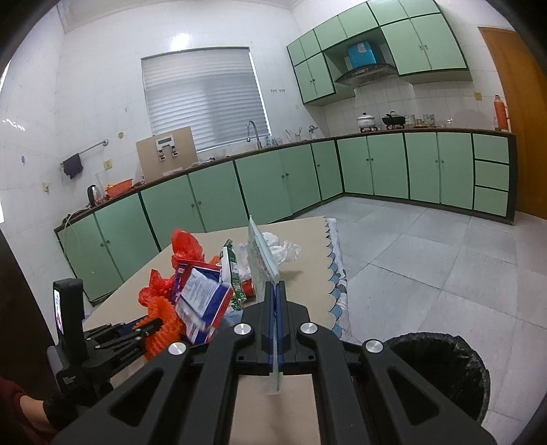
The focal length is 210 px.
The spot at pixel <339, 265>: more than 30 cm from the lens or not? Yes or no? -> yes
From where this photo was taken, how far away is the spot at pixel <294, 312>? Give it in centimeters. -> roughly 9.6 cm
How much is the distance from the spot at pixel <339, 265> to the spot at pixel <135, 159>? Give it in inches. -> roughly 86.9 in
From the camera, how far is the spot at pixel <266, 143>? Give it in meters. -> roughly 2.487 m
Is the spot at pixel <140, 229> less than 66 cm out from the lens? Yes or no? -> no
